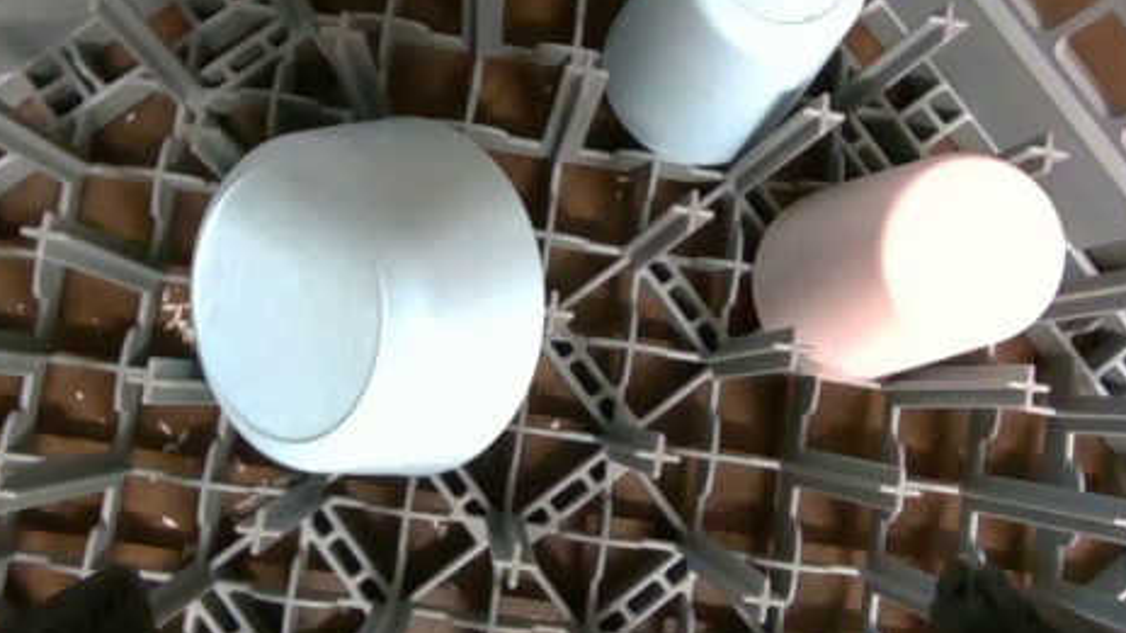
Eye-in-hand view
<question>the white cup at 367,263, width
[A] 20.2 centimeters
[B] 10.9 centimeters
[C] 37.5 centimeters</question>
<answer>B</answer>
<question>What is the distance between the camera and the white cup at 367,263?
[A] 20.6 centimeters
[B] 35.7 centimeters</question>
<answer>A</answer>
